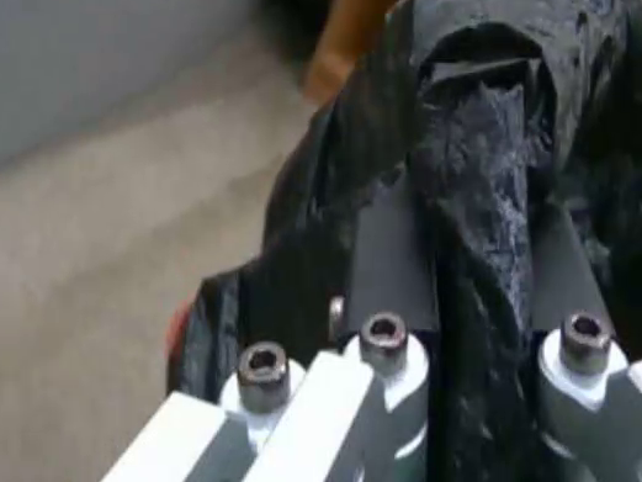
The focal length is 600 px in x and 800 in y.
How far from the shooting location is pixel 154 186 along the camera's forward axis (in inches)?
29.37

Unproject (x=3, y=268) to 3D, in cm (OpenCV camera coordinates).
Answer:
(-27.8, 1.6, 57.2)

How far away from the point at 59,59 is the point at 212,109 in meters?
0.305

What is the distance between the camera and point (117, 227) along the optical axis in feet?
2.204

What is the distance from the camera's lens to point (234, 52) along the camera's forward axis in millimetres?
1093

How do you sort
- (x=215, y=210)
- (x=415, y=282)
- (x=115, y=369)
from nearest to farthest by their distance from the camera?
(x=415, y=282), (x=115, y=369), (x=215, y=210)

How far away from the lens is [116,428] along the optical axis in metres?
0.520

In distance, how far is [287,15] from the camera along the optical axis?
4.453 feet

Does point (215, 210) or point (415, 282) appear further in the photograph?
point (215, 210)

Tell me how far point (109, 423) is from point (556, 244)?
1.560ft

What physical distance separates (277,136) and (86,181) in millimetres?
346

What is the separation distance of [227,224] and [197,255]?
73 mm

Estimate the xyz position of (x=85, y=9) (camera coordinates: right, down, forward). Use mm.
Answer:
(-238, -179, 639)

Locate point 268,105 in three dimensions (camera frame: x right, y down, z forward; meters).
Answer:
(-0.087, -0.174, 1.031)

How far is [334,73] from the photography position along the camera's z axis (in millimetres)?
1117

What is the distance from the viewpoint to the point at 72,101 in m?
0.695

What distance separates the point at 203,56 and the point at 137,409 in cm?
57.8

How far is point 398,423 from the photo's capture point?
0.303ft

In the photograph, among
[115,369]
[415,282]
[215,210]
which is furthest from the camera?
[215,210]

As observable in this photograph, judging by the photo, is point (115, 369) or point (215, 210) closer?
point (115, 369)

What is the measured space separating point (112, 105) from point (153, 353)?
297 millimetres

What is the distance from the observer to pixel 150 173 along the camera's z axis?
0.759 metres
